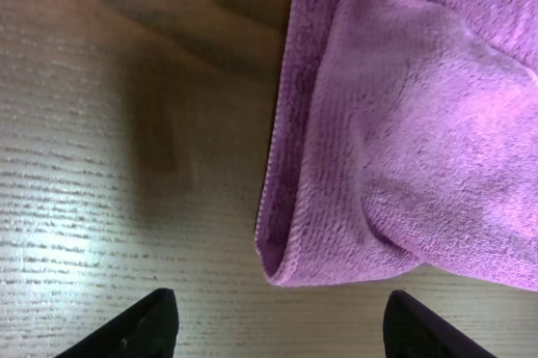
Follow the gripper's pointing line: does it get within 5.1 centimeters of the purple cloth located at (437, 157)? Yes or no?
Answer:
no
Looking at this photo, what's the depth of the purple cloth (cm)?
Answer:
14.2
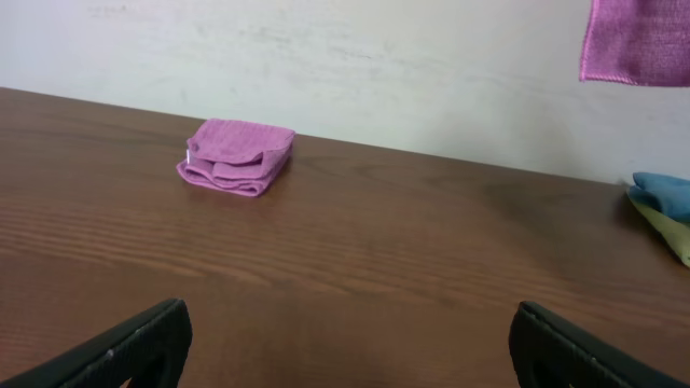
Looking at this photo, what's the depth of the purple cloth located at (240, 150) (cm)?
Answer:
43.6
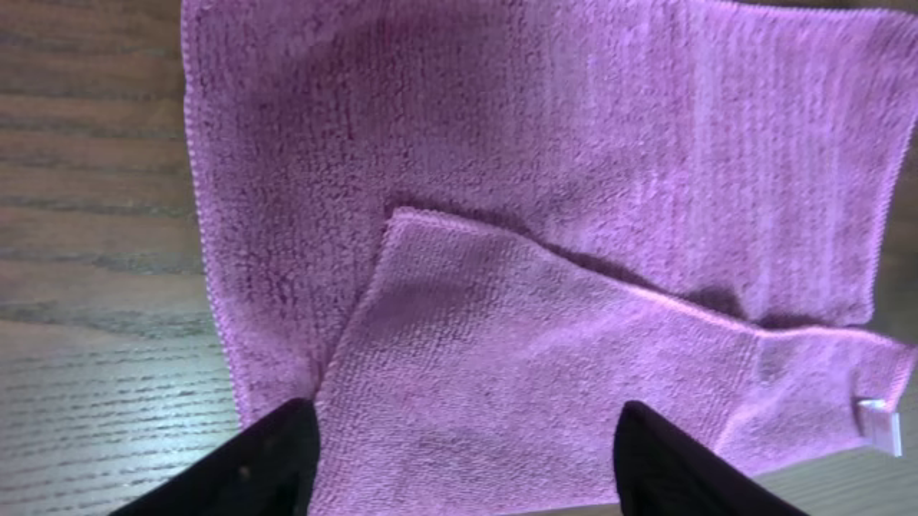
Looking at this photo, what's the depth of the small white tag (cm)?
Answer:
27.4
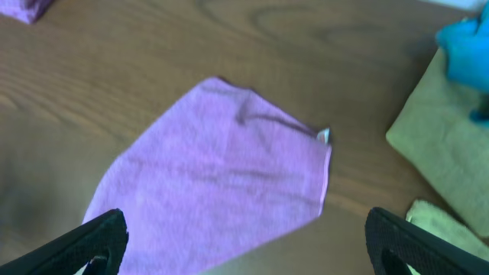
Looking at this photo, what's the depth of the cloth located at (215, 184) (cm)?
Answer:
33.2
